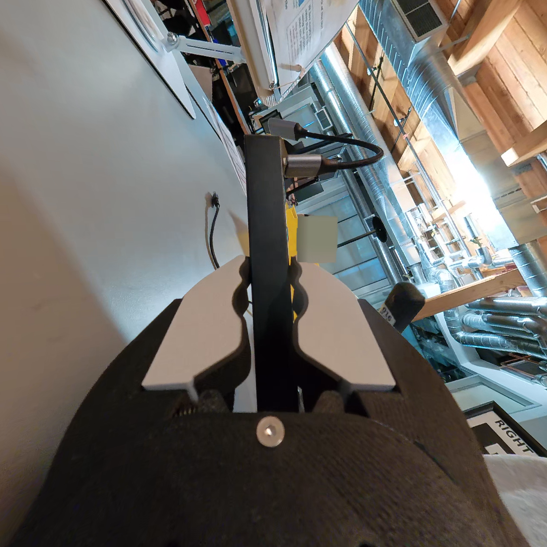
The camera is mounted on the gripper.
Along the camera's viewing axis, the black USB hub at (264, 206) is 13 cm out.
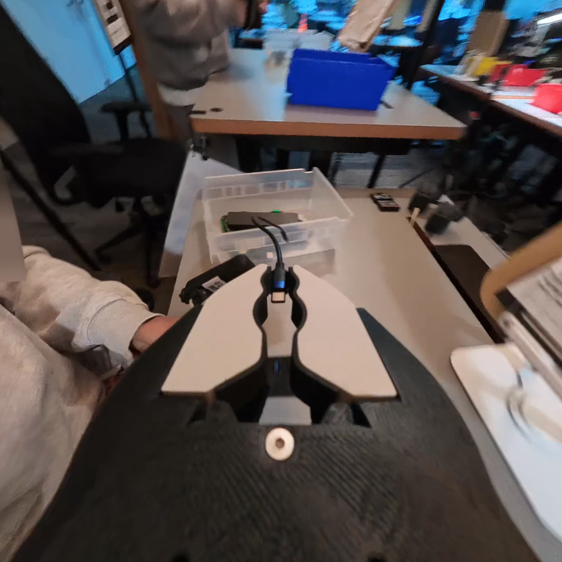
Along the camera's viewing axis, the point at (362, 202) is 69 cm out.
